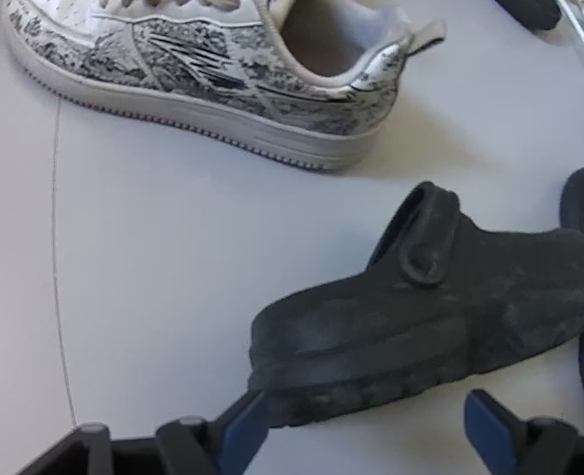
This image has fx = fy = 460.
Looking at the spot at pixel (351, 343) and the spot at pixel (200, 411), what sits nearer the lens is the spot at pixel (351, 343).
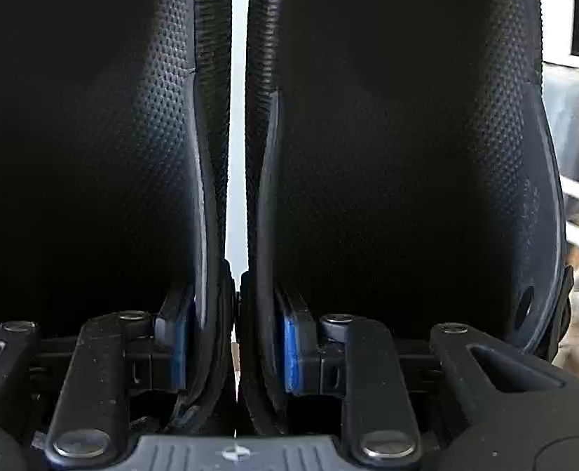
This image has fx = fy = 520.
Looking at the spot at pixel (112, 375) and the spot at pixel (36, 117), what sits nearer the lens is the spot at pixel (112, 375).
